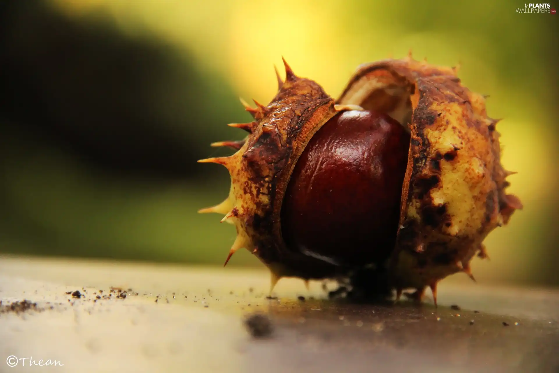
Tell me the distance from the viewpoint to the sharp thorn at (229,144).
5.3 in

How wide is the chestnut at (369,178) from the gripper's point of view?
2.2 in

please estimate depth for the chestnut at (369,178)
4.8 in

